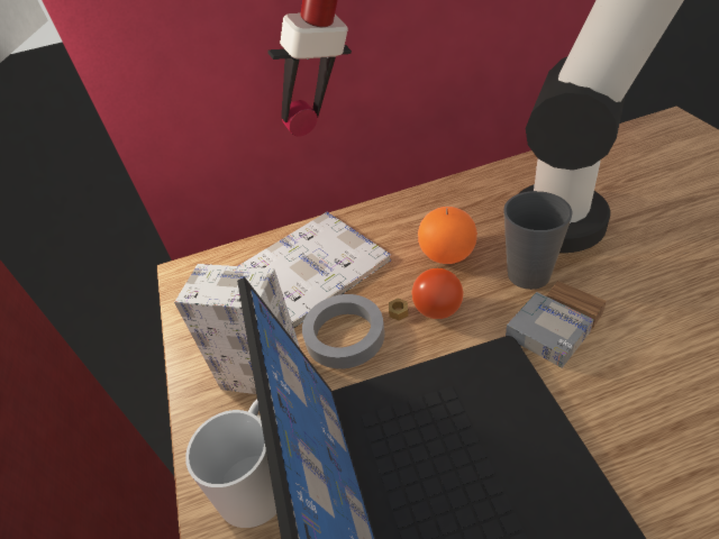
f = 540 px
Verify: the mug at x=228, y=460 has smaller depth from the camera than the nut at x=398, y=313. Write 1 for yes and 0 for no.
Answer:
1
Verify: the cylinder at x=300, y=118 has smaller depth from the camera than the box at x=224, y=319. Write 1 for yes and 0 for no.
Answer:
0
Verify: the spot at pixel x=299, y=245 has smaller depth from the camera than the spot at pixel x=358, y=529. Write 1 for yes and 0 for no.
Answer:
0
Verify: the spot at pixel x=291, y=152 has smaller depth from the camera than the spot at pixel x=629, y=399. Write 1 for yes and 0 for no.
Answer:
0
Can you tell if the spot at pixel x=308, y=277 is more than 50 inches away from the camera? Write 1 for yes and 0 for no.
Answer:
0
